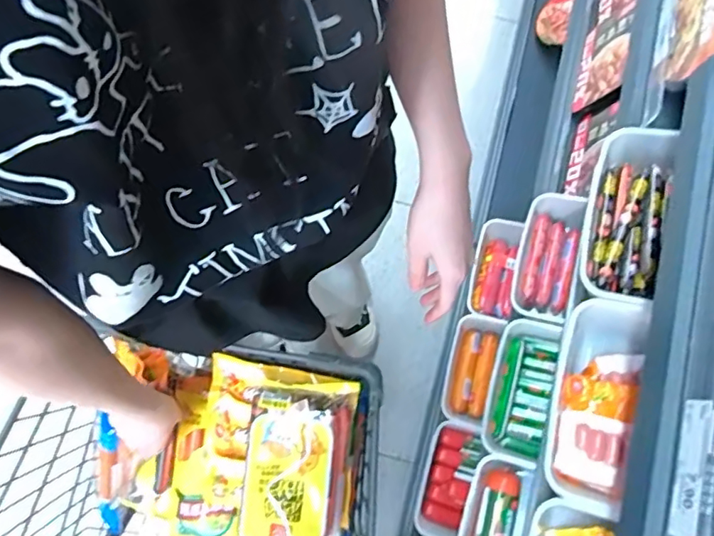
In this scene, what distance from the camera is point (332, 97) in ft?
0.86

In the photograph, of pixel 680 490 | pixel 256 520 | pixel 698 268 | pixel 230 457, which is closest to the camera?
pixel 680 490

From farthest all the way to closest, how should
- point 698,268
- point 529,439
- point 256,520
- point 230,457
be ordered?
1. point 529,439
2. point 230,457
3. point 256,520
4. point 698,268

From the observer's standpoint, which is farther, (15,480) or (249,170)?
(15,480)

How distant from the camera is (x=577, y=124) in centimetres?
93.2

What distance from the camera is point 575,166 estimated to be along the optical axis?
0.90 m

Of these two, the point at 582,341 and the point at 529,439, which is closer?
the point at 582,341

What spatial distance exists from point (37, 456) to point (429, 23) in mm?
598

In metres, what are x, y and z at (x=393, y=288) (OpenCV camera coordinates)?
(0.091, 0.050, 1.307)

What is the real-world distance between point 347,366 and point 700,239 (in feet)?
1.15

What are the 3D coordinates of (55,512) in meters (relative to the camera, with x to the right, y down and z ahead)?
(-0.377, 0.305, 0.659)

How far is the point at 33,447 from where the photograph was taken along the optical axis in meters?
0.58

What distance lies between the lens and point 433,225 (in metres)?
0.43

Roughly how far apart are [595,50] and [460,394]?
0.69 metres

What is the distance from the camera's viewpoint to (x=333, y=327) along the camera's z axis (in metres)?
1.20

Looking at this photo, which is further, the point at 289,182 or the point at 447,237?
the point at 447,237

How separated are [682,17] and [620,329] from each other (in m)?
0.37

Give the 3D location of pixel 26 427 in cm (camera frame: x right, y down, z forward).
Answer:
(-34.6, 16.7, 55.4)

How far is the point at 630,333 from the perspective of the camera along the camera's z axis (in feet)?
2.09

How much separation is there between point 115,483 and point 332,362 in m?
0.34

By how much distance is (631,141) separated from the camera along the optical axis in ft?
2.09

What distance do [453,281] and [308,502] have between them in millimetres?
276

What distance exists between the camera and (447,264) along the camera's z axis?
44.3 cm
